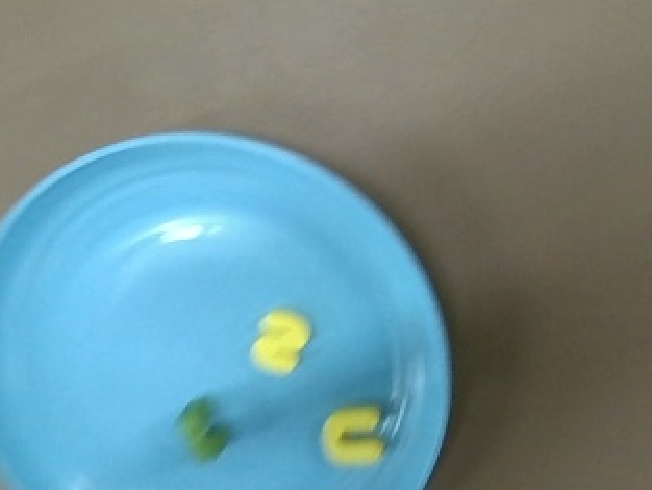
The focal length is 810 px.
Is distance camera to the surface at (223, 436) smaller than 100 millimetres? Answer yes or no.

No

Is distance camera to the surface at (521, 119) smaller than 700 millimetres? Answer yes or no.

Yes

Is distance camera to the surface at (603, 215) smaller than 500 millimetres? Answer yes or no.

Yes

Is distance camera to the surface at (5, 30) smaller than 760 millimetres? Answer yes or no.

Yes

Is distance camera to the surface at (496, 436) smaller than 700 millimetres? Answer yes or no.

Yes

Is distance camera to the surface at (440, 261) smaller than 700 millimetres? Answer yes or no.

Yes

